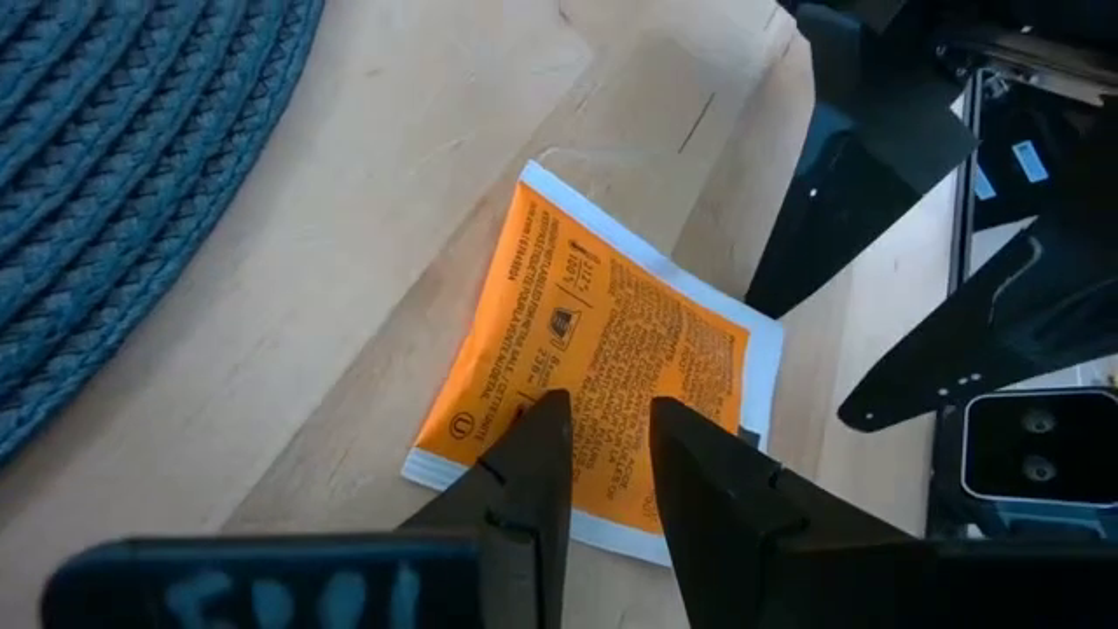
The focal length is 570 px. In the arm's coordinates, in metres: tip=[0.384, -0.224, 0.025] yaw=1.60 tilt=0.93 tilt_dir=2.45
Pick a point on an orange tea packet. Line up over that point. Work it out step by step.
Orange tea packet: pixel (594, 378)
Going straight down, the gripper lands at: (594, 421)
Error right in the picture ≈ 0.000 m
Error up in the picture ≈ 0.009 m
Picture right, in the arm's axes = (cos(yaw), sin(yaw)) = (cos(1.60), sin(1.60)) = (-0.029, 1.000)
Picture up, in the arm's axes = (-sin(yaw), cos(yaw)) = (-1.000, -0.029)
Move = error right · picture right + error up · picture up = 0.000 · (-0.029, 1.000) + 0.009 · (-1.000, -0.029) = (-0.009, 0.000) m
Goal = tip + move = (0.384, -0.224) + (-0.009, 0.000) = (0.375, -0.224) m
Length of the move = √((-0.009)² + 0.000²) = 0.009 m
Already lined up (within 0.02 m)? 0.009 < 0.02, so yes
